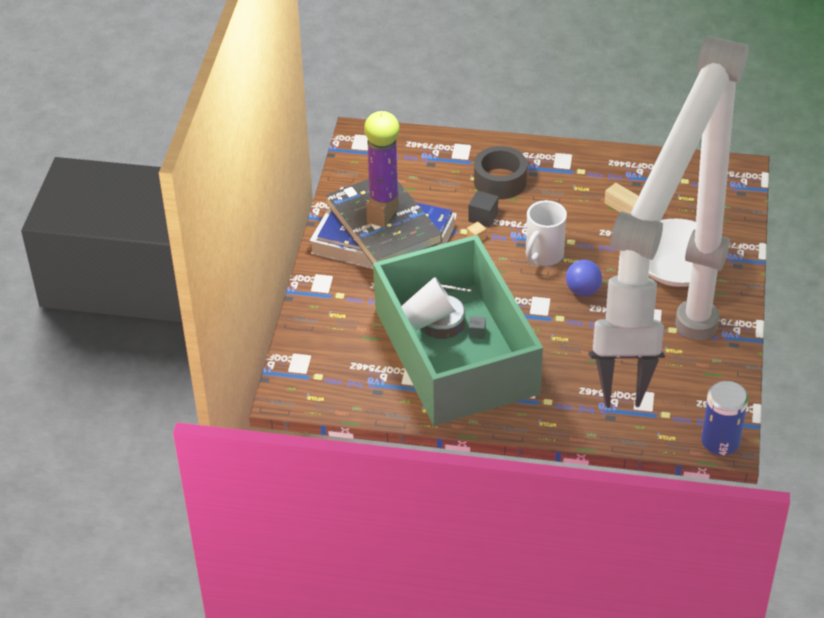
- Calculate the distance from the ball at pixel <583, 278> to the book at pixel <390, 238>.
[a] 0.37 meters
[b] 0.74 meters
- [a] 0.37 meters
- Calculate the distance from the cup at pixel <428, 305> to point <393, 168>.
[a] 0.13 meters
[b] 0.65 meters
[c] 1.42 meters
[d] 0.30 meters
- [d] 0.30 meters
- Calculate the distance from point <68, 381> to point <465, 249>.
[a] 1.34 meters
[b] 0.62 meters
- [a] 1.34 meters
- Calculate the distance from point <20, 368> to point <664, 311>.
[a] 1.70 meters
[b] 3.43 meters
- [a] 1.70 meters
- Calculate the distance from point <166, 610> to point <508, 184>.
[a] 1.66 meters
[b] 1.16 meters
- [b] 1.16 meters
- Compute the depth of point <508, 184> in camera coordinates.
[a] 3.43 meters
[b] 1.80 meters
- [a] 3.43 meters
